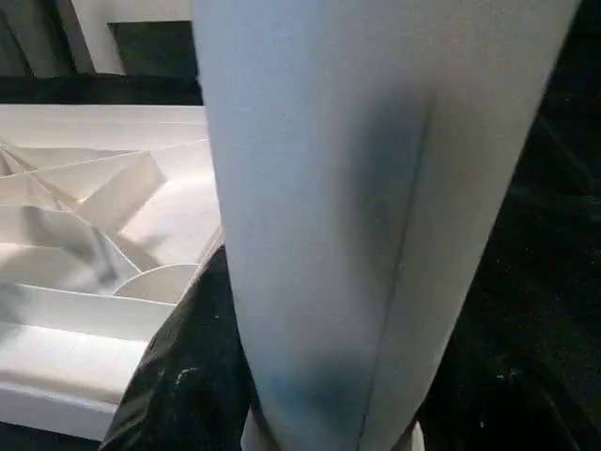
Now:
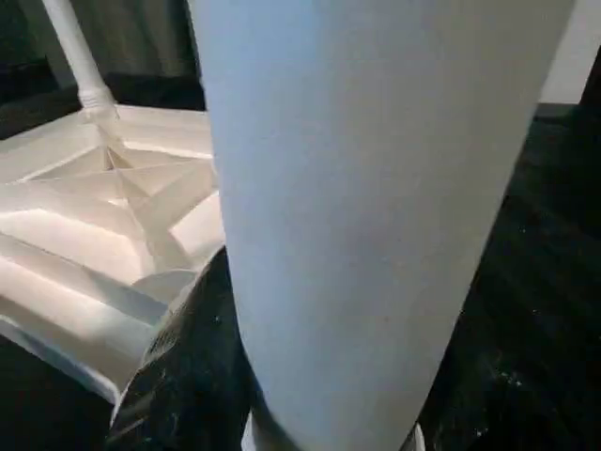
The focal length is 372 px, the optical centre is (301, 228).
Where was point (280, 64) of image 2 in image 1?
out of view
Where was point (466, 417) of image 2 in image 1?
on the gripper
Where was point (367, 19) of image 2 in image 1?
out of view
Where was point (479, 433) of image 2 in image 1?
on the gripper
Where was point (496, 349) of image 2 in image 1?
on the gripper
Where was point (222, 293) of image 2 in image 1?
on the gripper
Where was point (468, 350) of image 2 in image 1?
on the gripper
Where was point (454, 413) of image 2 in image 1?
on the gripper
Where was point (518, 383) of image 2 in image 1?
on the gripper
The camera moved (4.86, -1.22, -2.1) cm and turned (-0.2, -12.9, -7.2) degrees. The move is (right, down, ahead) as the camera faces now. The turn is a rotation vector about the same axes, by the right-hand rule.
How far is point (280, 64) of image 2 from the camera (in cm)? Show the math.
Same point in image 1: out of view, so can't triangulate
Depth by eye ~ 4.3 cm
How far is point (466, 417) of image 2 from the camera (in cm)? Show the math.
Same point in image 1: it moves with the camera, so can't triangulate
Depth by eye ~ 6.5 cm
